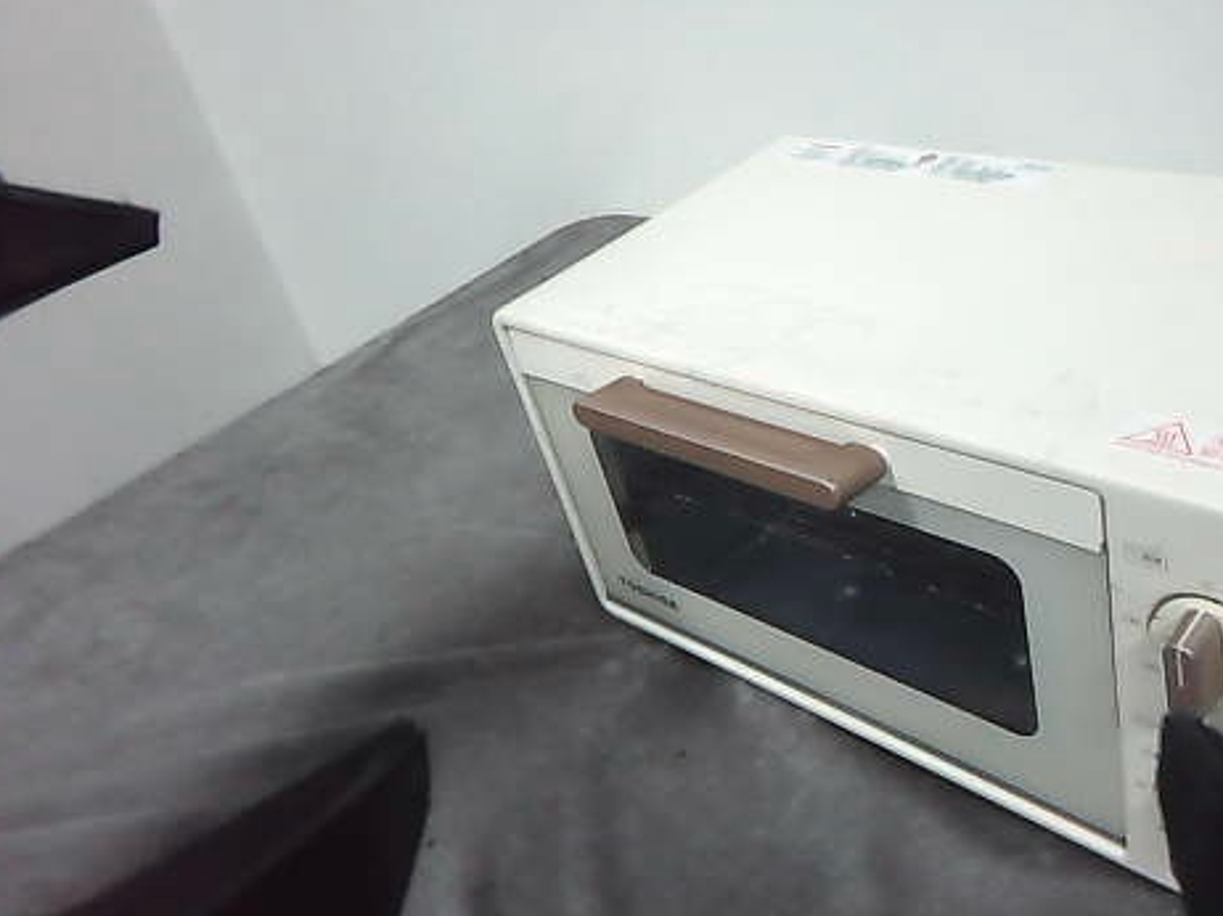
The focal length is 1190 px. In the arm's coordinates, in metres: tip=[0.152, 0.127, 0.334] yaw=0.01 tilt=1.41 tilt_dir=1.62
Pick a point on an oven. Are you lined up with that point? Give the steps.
Oven: pixel (1062, 345)
Going straight down, the gripper lands: below the image
Gap right in the image ≈ 0.070 m
Gap up in the image ≈ 0.274 m
Image right, in the arm's axes = (cos(yaw), sin(yaw)) = (cos(0.01), sin(0.01)) = (1.000, 0.010)
Image up, in the arm's axes = (-sin(yaw), cos(yaw)) = (-0.010, 1.000)
Move = gap right × image right + gap up × image up = 0.070 × (1.000, 0.010) + 0.274 × (-0.010, 1.000) = (0.067, 0.275) m
New position = tip + move = (0.152, 0.127) + (0.067, 0.275) = (0.219, 0.402) m
Length of the move = √(0.067² + 0.275²) = 0.283 m
Lined up (within 0.02 m)? 0.283 ≥ 0.02, so no
